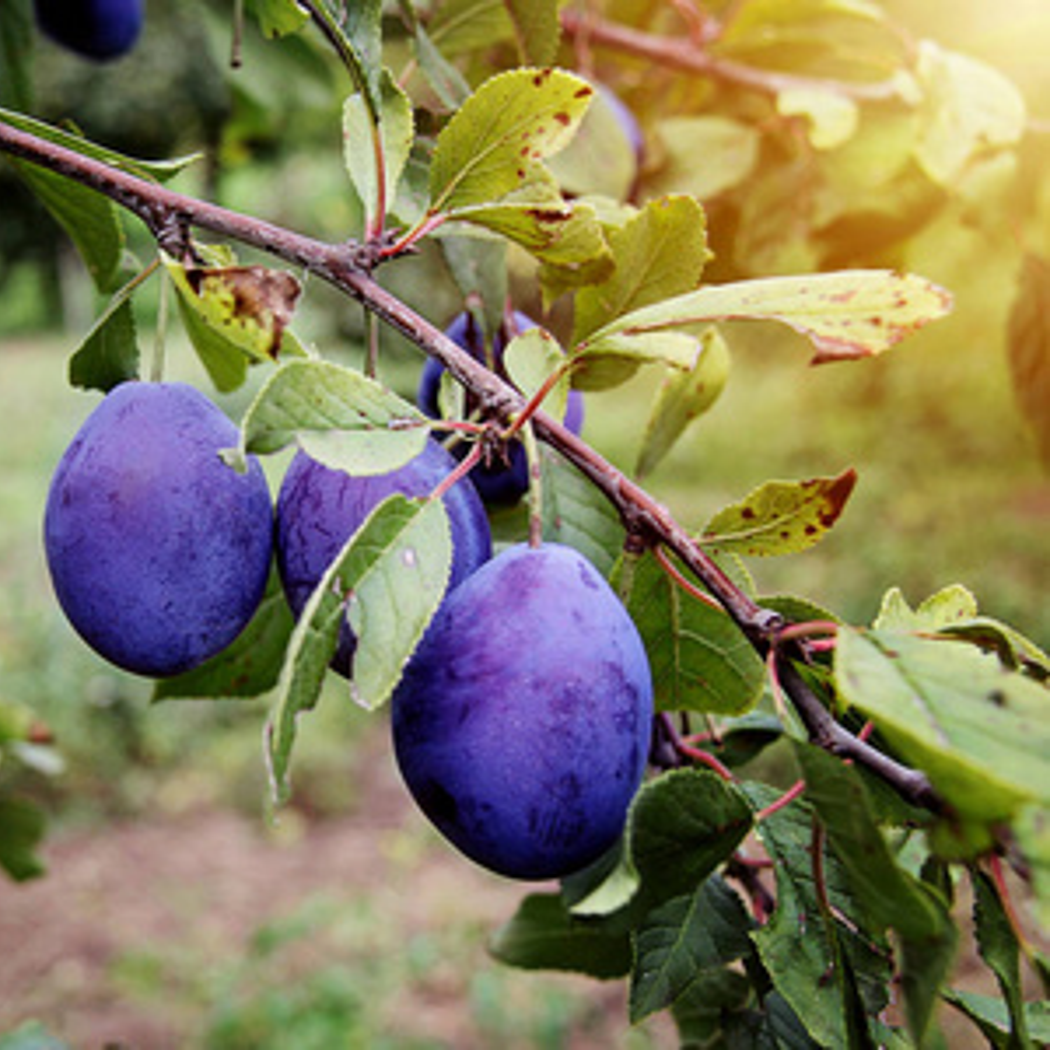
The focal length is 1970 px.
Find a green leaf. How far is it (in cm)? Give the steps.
Position in the image: (806, 309)
Edge pixels: (589, 337), (950, 306)
Apparent size = sqrt((950 - 589)^2 + (337 - 306)^2) = 362 px
Physical size: about 5.1 cm
Distance = focal length * physical size / apparent size = 1970 * 5.1 / 362 = 27.8 cm
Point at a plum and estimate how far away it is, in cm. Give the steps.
Position in the image: (526, 715)
Edge pixels: (516, 876), (537, 547)
Apparent size = sqrt((537 - 516)^2 + (876 - 547)^2) = 330 px
Physical size: about 4.7 cm
Distance = focal length * physical size / apparent size = 1970 * 4.7 / 330 = 28.1 cm
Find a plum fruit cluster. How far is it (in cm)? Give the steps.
Position in the image: (474, 670)
Edge pixels: (61, 460), (642, 768)
Apparent size = sqrt((642 - 61)^2 + (768 - 460)^2) = 658 px
Physical size: about 9.5 cm
Distance = focal length * physical size / apparent size = 1970 * 9.5 / 658 = 28.4 cm
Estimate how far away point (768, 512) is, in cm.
28.9
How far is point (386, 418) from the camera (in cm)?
28.2
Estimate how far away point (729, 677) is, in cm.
29.7
